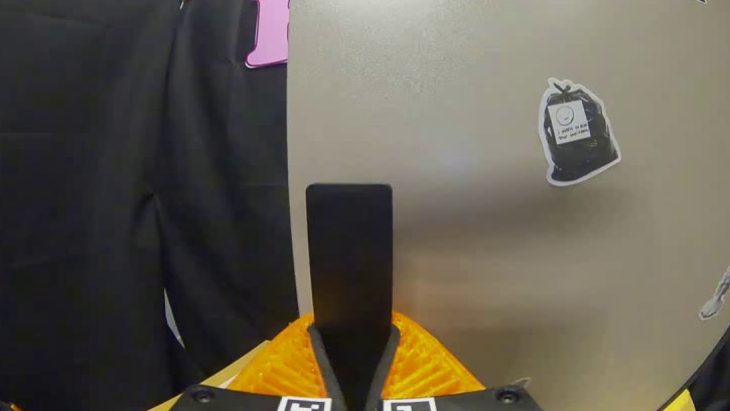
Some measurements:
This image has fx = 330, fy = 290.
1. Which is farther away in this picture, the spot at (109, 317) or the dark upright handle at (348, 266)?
spot at (109, 317)
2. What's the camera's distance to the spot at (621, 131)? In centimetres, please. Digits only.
11.8
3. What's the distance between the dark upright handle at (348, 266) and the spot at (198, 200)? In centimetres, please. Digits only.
85.3
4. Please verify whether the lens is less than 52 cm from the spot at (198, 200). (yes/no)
No.
